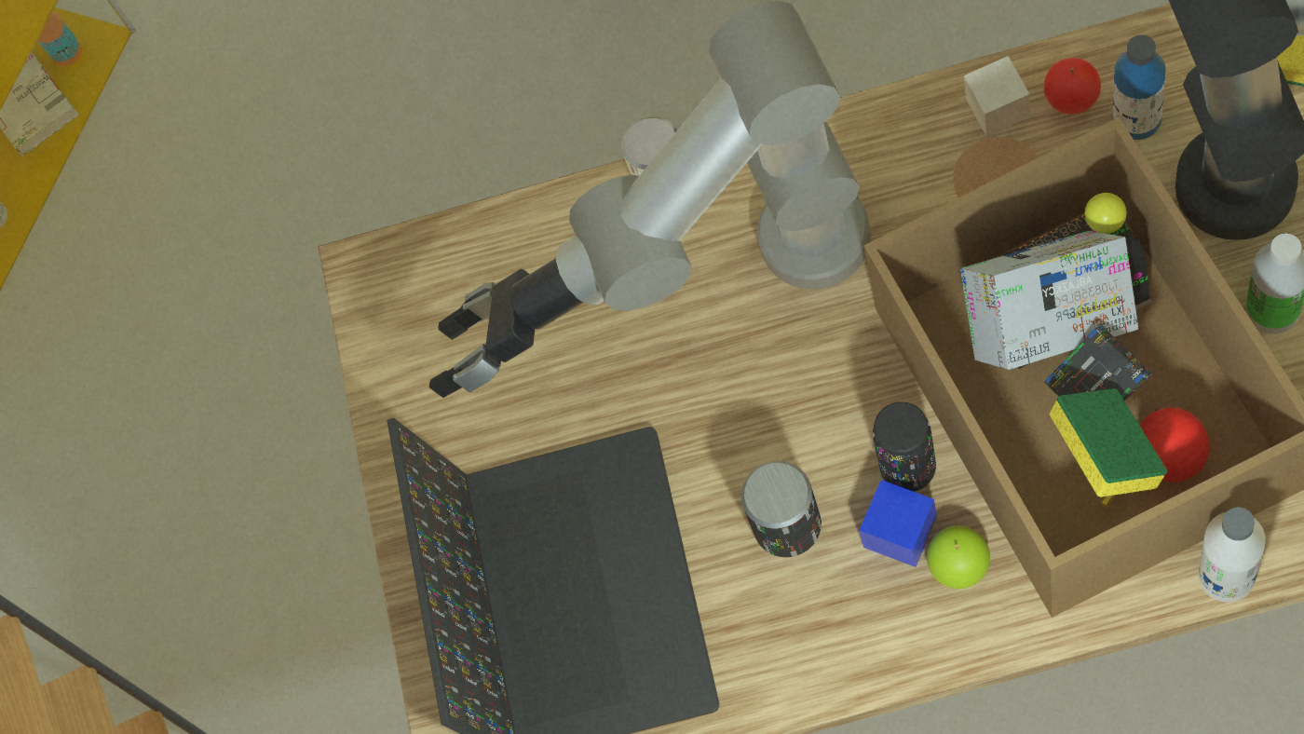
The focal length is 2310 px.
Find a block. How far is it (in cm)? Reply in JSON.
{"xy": [997, 96], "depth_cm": 258.6}
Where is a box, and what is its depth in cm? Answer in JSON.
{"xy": [1048, 298], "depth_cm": 235.6}
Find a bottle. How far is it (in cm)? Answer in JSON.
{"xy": [1231, 555], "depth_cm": 226.5}
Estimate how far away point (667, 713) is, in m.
2.428
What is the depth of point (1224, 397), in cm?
246.7
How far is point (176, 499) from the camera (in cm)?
363.1
